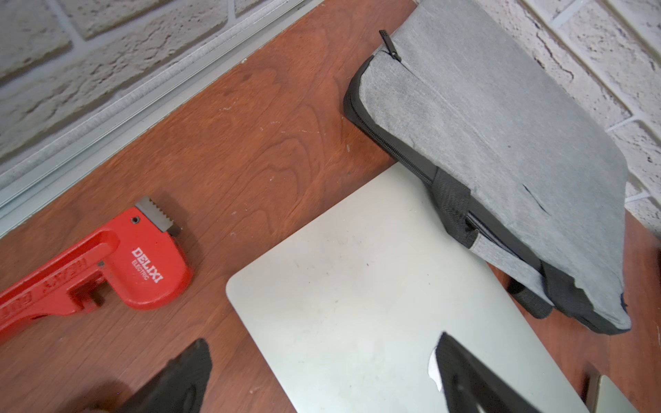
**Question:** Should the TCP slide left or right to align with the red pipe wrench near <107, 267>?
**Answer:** Left.

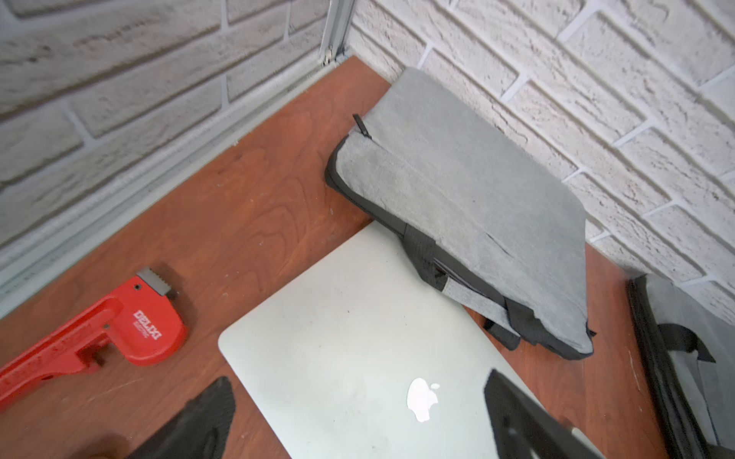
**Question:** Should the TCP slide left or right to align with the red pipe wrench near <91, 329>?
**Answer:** Left.

